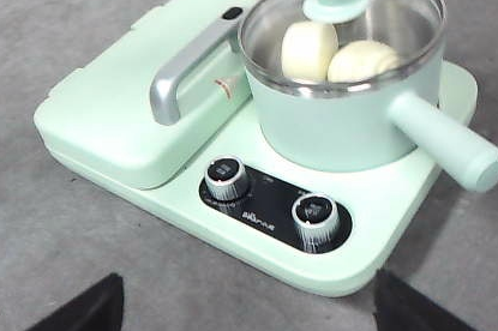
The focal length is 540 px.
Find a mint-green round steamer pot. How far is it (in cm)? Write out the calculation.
Location: (349, 126)
Endpoints: (263, 133), (440, 63)
Span in pixels = √((440 − 263)² + (133 − 63)²) = 190 px
Real span ≈ 14.9 cm
Distance from the camera = focal length × real span / span in pixels = 540 × 14.9 / 190 = 42.3 cm
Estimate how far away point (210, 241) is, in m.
0.437
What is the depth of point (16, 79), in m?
0.731
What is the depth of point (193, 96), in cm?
47.2
